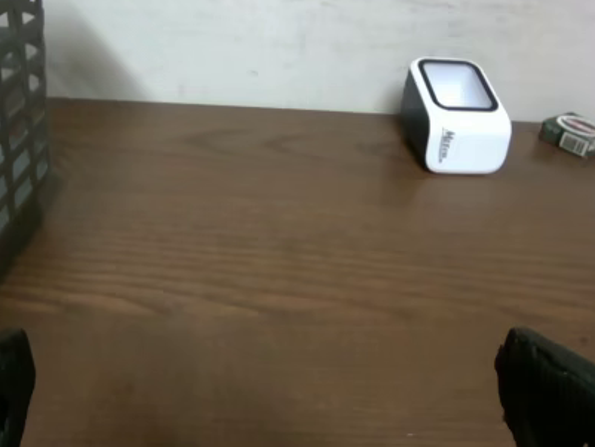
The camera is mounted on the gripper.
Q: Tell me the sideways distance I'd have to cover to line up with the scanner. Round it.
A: Right by 20 centimetres.
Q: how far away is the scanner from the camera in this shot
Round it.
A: 48 centimetres.
